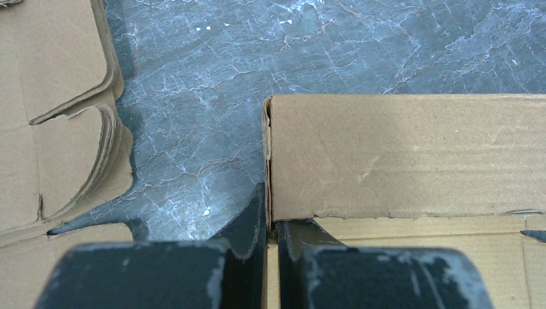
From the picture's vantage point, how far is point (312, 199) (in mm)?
94

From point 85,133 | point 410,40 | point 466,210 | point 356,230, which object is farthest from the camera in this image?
point 410,40

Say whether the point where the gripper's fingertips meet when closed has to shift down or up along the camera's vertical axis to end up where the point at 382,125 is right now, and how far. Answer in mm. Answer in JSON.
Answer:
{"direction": "up", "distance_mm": 30}

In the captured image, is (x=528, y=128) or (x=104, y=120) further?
(x=104, y=120)

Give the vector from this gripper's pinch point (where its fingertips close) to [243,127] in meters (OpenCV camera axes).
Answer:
(-0.022, -0.038, 0.045)

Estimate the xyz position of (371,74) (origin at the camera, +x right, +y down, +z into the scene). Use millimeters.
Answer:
(72, -61, 210)

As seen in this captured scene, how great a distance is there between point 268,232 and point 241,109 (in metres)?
0.12

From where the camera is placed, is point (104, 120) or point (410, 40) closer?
point (104, 120)

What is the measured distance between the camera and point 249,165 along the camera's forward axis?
0.627ft

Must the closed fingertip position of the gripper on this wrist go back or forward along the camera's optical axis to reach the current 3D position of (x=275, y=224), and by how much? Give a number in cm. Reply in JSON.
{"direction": "back", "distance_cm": 5.6}

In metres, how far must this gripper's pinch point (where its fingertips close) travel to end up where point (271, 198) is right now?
0.05

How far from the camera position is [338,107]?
10.6cm

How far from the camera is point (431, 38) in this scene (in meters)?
0.22

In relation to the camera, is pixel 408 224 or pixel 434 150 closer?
pixel 434 150

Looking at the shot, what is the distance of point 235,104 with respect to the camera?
0.20 meters

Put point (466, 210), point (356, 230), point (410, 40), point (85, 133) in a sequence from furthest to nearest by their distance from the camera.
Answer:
point (410, 40) > point (356, 230) > point (85, 133) > point (466, 210)

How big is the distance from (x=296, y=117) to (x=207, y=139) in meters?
0.10

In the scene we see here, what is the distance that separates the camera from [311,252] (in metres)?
0.03

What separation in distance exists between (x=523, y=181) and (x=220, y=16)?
0.20 m

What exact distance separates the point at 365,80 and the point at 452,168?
12.6 centimetres

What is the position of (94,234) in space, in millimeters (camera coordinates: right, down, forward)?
(-109, 47, 164)

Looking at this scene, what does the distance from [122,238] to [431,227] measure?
200 millimetres

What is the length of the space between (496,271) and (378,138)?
17.0 centimetres

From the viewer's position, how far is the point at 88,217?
0.577 feet

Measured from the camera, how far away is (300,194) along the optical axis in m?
0.09

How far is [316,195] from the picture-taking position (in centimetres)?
9.4

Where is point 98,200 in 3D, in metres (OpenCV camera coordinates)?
(-0.112, 0.028, 0.173)
